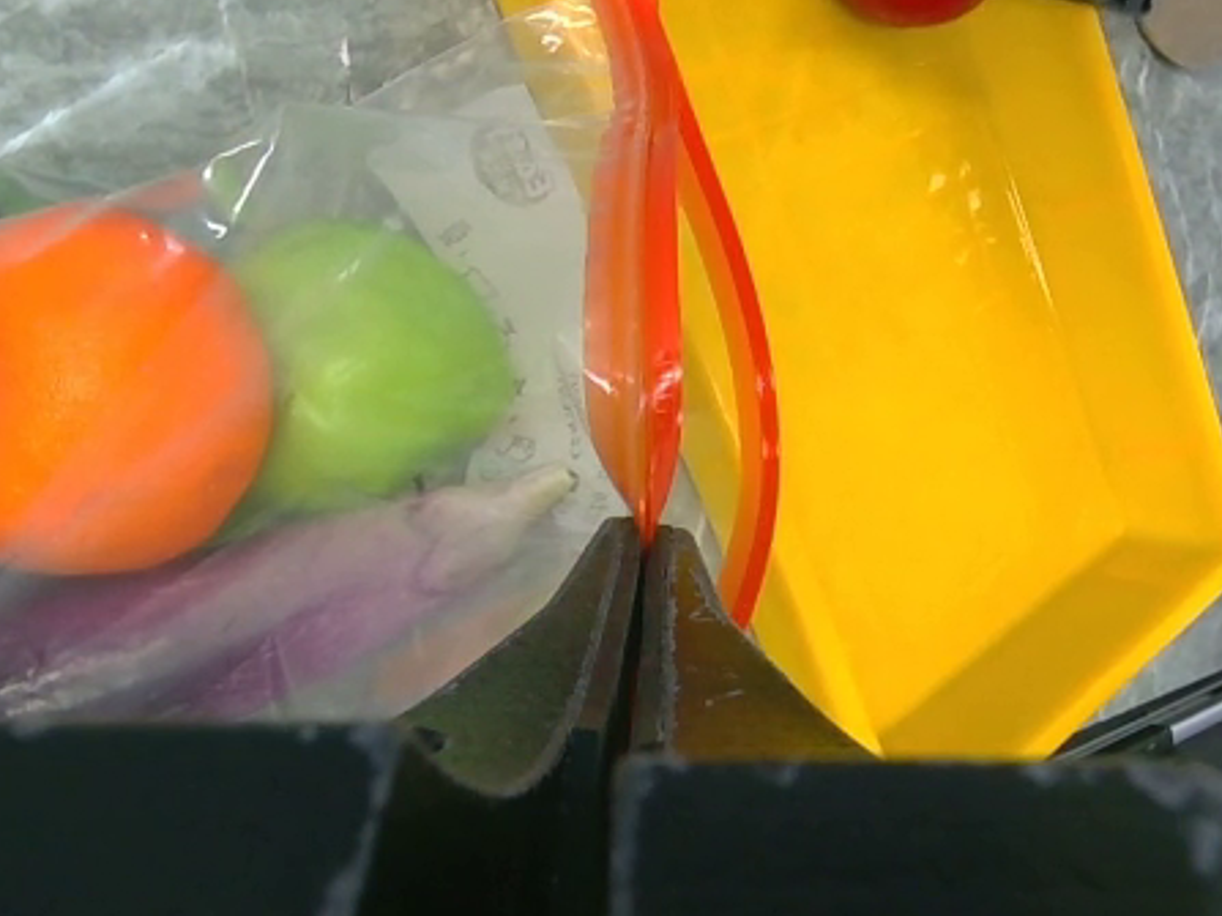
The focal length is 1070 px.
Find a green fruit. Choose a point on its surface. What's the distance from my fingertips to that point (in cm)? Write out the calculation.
Where the fingertips would meet: pixel (653, 550), depth ≈ 14.9 cm
Green fruit: pixel (392, 373), depth ≈ 25.0 cm
Ahead = object depth − fingertip depth = 25.0 − 14.9 = 10.1 cm
Right of the fingertips ≈ -6.5 cm
Down from the fingertips ≈ -2.9 cm
Straight-line distance = √(ahead² + right² + down²) = √(10.1² + (-6.5)² + (-2.9)²) = 12.4 cm
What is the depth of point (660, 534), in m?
0.136
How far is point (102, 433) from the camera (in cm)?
22.6
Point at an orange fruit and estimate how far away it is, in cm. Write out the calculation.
Pixel: (83, 381)
Opposite edges: (82, 203), (82, 572)
Size in pixels = 572 − 203 = 369 px
True size ≈ 8.4 cm
Depth = focal length × true size ÷ size in pixels = 1070 × 8.4 ÷ 369 = 24.4 cm
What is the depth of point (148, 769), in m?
0.033
